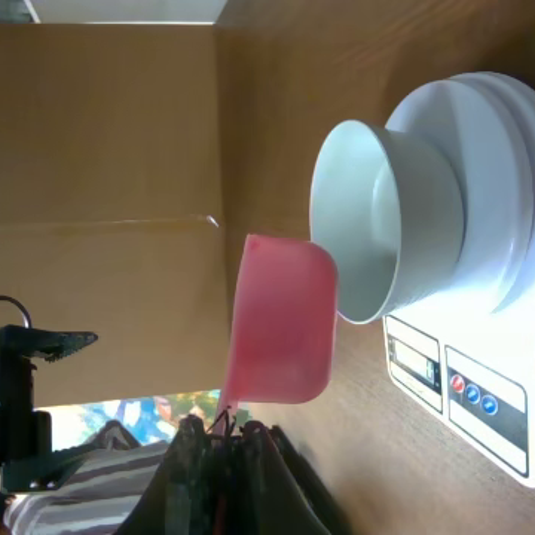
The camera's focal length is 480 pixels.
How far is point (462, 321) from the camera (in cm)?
28.5
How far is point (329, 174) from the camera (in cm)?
32.9
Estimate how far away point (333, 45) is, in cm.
48.4
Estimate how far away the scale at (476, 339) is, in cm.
28.0
